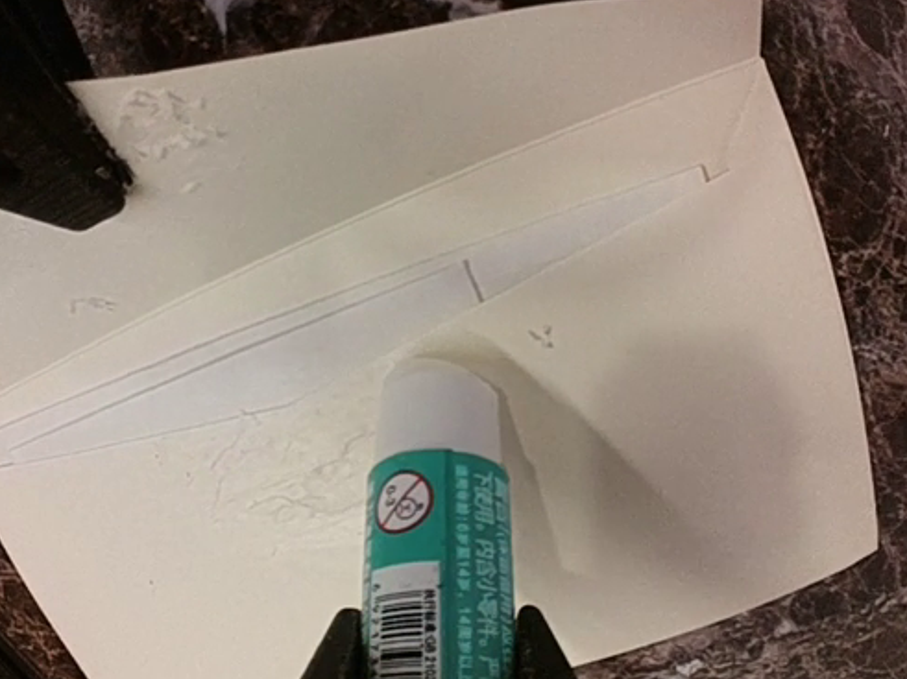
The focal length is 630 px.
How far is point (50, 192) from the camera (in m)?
0.084
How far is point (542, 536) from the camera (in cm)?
12.2
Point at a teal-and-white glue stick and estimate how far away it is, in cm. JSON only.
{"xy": [438, 587], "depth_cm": 7.9}
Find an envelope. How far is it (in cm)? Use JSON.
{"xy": [553, 200], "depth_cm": 10.8}
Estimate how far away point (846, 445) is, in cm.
11.0
